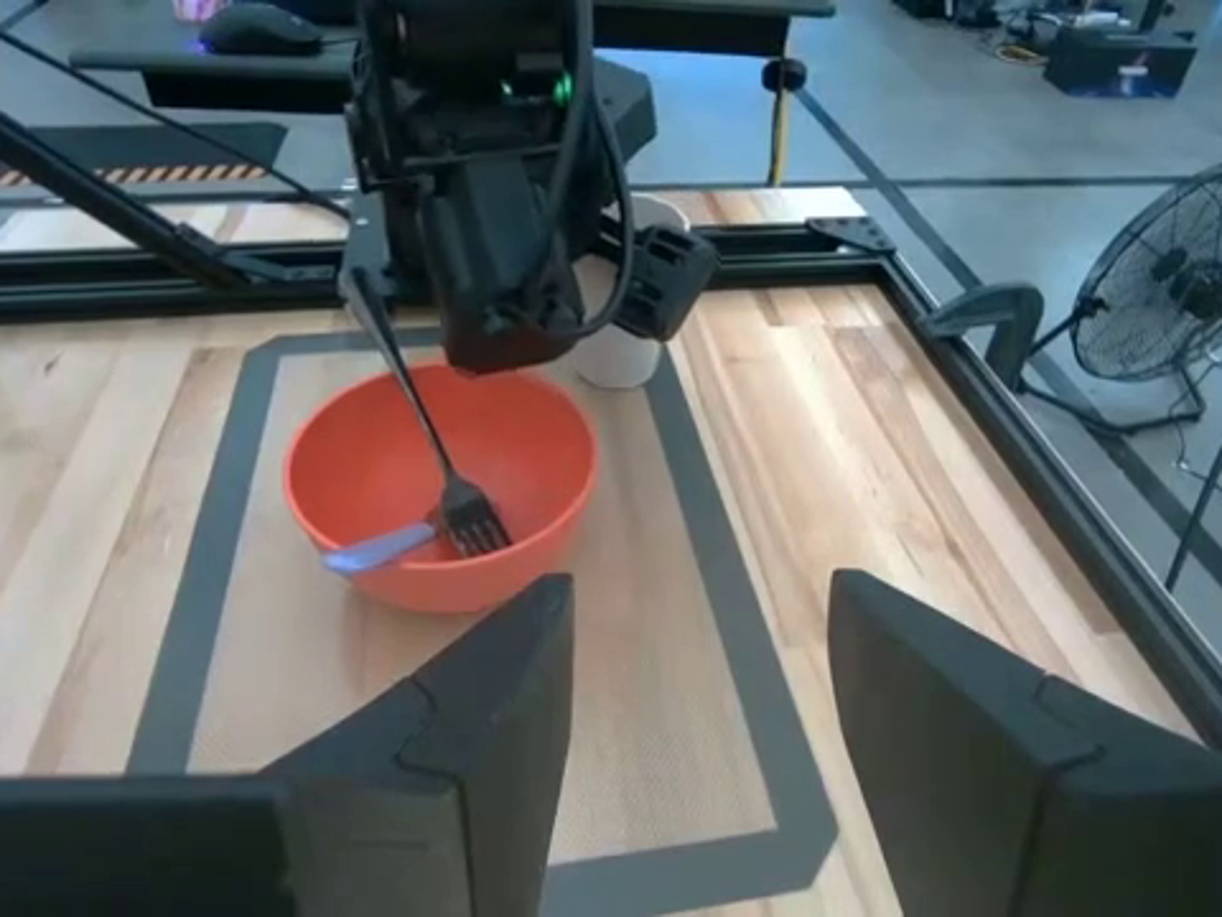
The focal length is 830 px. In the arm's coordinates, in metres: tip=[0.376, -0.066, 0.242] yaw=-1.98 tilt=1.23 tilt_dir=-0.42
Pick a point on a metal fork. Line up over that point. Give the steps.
Metal fork: at (472, 523)
Going straight down, the gripper lands: below the picture
Offset right in the picture: about -0.086 m
Offset up in the picture: about 0.236 m
Picture right, in the arm's axes = (cos(yaw), sin(yaw)) = (cos(-1.98), sin(-1.98)) = (-0.398, -0.917)
Picture up, in the arm's axes = (-sin(yaw), cos(yaw)) = (0.917, -0.398)
Move = offset right * picture right + offset up * picture up = -0.086 * (-0.398, -0.917) + 0.236 * (0.917, -0.398) = (0.251, -0.015) m
Goal = tip + move = (0.376, -0.066) + (0.251, -0.015) = (0.627, -0.081) m
Distance to move = sqrt(0.251^2 + (-0.015)^2) = 0.251 m
Lined up to begin with (within 0.02 m)? 0.251 >= 0.02, so no
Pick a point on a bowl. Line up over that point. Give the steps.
Bowl: at (518, 434)
Going straight down, the gripper lands: below the picture
Offset right in the picture: about -0.068 m
Offset up in the picture: about 0.294 m
Picture right, in the arm's axes = (cos(yaw), sin(yaw)) = (cos(-1.98), sin(-1.98)) = (-0.398, -0.917)
Picture up, in the arm's axes = (-sin(yaw), cos(yaw)) = (0.917, -0.398)
Move = offset right * picture right + offset up * picture up = -0.068 * (-0.398, -0.917) + 0.294 * (0.917, -0.398) = (0.297, -0.055) m
Goal = tip + move = (0.376, -0.066) + (0.297, -0.055) = (0.673, -0.121) m
Distance to move = sqrt(0.297^2 + (-0.055)^2) = 0.302 m
Lined up to begin with (within 0.02 m)? 0.302 >= 0.02, so no
